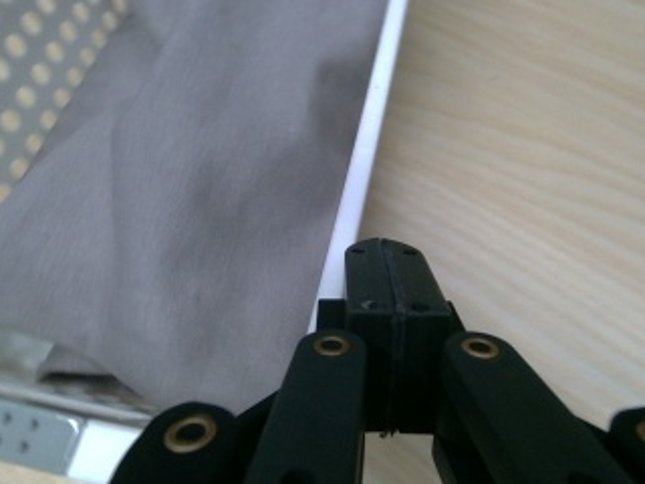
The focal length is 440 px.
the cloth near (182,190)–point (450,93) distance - 14 centimeters
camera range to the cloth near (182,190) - 20 centimeters
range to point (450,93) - 22 centimeters
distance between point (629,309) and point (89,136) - 25 centimeters
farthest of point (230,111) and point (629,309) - Point (230,111)
